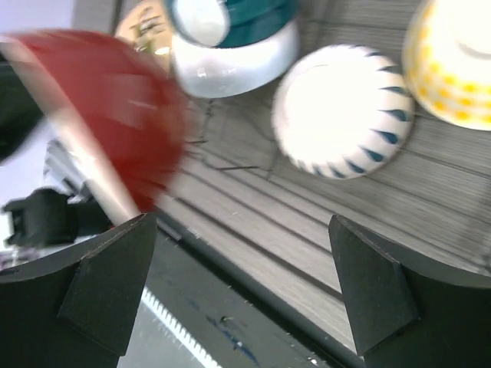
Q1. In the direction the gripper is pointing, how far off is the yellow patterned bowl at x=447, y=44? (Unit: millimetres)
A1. Approx. 99 millimetres.

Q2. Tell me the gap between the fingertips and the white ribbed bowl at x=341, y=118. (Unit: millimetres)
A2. Approx. 112 millimetres.

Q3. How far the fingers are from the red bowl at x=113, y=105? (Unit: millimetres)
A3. Approx. 78 millimetres.

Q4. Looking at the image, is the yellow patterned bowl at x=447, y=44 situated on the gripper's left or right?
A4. Right.

